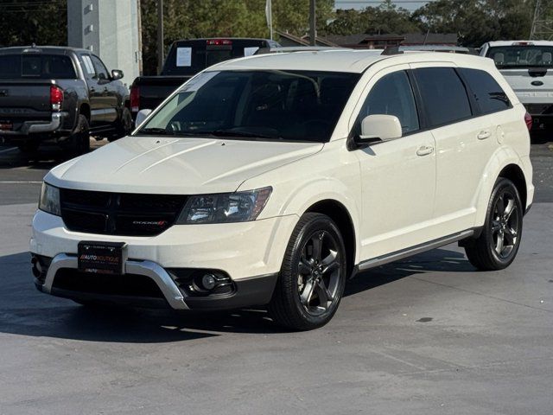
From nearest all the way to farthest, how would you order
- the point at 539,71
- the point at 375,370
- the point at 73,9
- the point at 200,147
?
the point at 375,370 → the point at 200,147 → the point at 539,71 → the point at 73,9

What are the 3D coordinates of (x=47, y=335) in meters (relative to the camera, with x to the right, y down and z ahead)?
(-1.46, 0.82, 7.16)

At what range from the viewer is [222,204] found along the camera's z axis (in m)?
6.67

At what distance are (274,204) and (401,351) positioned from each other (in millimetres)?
1169

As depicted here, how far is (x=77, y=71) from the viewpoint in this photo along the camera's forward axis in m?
19.1

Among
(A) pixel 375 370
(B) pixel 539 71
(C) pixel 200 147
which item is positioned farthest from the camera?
(B) pixel 539 71

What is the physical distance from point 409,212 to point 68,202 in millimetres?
2500

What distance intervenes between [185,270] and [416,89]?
8.97ft

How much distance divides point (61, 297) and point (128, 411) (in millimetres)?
2261

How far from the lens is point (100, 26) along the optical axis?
112 feet

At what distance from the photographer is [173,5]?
63500mm

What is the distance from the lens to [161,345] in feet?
22.7

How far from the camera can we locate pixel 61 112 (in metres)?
17.8

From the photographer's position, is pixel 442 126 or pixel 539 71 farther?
pixel 539 71

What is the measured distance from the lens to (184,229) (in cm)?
663

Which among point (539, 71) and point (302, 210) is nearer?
point (302, 210)

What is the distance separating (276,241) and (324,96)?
1548 millimetres

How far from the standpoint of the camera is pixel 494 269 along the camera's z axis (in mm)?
9367

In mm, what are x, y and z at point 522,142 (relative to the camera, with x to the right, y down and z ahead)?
(2115, -561, 9625)

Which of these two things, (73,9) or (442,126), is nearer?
(442,126)

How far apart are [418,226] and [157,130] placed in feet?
6.72

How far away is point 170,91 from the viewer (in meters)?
17.1

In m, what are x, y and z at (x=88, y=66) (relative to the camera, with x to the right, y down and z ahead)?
(-3.32, -2.50, 19.77)
